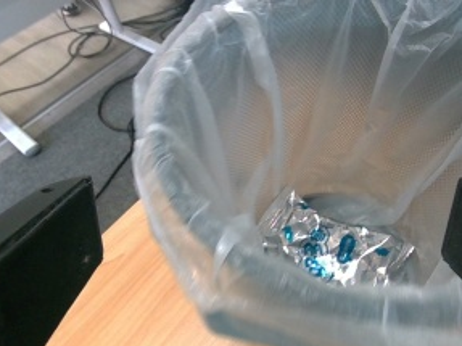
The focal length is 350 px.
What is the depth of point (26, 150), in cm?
141.4
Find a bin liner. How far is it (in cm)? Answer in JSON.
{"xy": [354, 100], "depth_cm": 30.5}
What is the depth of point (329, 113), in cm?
32.5
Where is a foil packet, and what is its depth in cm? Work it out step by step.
Pixel: (353, 255)
Edge pixels: (263, 217), (405, 276)
Size in pixels = √((405 - 263)² + (276 - 217)²) = 154 px
True size ≈ 16.5 cm
Distance = focal length · true size / size in pixels = 350 · 16.5 / 154 = 37.5 cm
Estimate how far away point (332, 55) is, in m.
0.28
